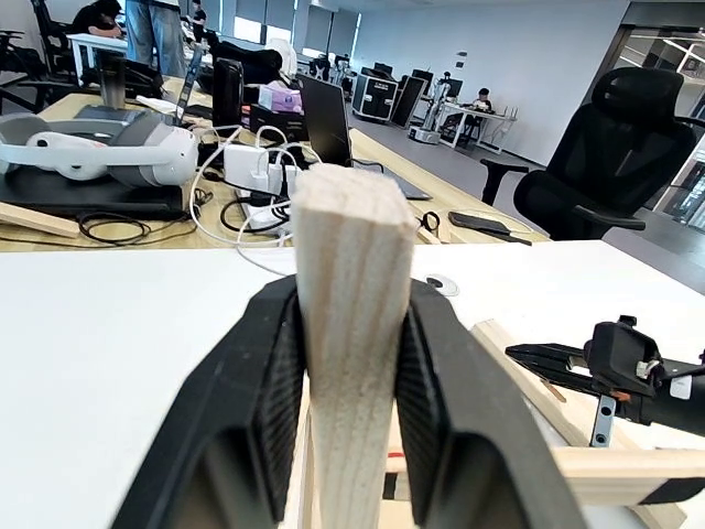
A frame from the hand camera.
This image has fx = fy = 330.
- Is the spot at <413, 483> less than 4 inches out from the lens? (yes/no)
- yes
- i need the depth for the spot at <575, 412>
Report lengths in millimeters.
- 335 millimeters
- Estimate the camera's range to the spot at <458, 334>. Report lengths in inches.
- 3 inches
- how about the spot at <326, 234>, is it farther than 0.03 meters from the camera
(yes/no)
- yes
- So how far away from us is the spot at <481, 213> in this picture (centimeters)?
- 101 centimeters
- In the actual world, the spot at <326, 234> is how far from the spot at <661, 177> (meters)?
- 1.49 meters
